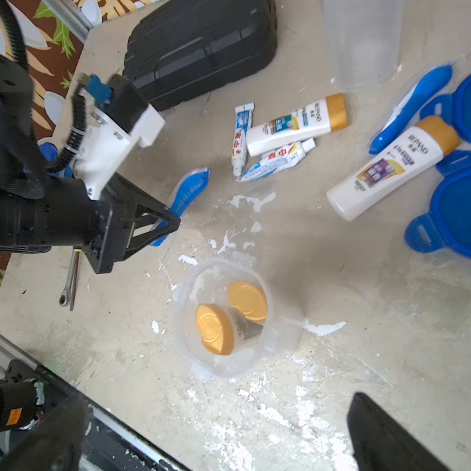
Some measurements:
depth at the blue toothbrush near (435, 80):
28.7 centimeters
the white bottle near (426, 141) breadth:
3.6 centimeters
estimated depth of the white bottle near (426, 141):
26.9 centimeters
